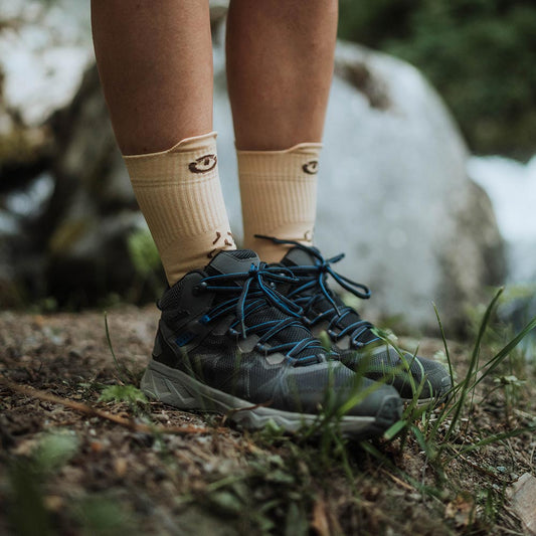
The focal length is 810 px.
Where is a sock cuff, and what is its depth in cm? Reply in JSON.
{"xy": [176, 162], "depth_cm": 84.2}
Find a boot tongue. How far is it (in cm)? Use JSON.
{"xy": [232, 261], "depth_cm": 87.4}
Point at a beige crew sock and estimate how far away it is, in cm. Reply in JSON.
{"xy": [182, 204], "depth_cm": 85.6}
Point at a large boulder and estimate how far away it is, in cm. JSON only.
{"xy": [394, 192], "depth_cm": 191.1}
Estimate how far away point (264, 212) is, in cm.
100.4
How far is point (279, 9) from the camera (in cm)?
96.0
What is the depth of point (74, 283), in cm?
187.1
